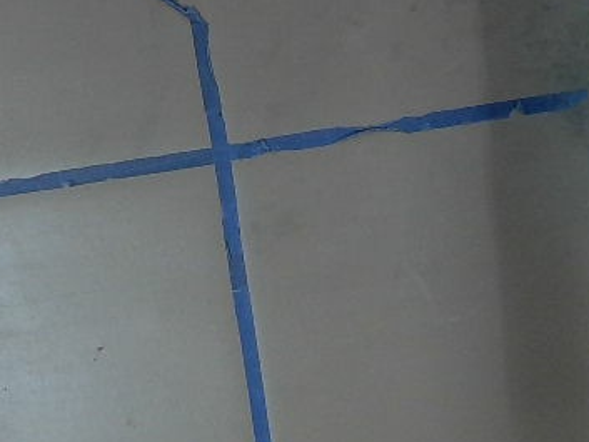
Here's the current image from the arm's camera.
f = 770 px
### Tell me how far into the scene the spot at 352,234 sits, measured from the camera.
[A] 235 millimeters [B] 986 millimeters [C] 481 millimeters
C

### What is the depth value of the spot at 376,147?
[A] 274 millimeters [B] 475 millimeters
B

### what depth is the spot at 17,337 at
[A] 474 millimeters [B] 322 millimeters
A

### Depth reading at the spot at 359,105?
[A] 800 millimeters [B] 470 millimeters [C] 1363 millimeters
B

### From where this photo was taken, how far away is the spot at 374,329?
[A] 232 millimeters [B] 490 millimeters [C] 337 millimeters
B

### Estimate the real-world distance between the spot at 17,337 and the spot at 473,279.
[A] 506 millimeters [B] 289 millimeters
B

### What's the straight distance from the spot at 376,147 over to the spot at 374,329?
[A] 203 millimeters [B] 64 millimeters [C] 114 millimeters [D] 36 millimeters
C

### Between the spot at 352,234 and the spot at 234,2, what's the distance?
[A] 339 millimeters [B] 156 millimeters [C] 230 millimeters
B

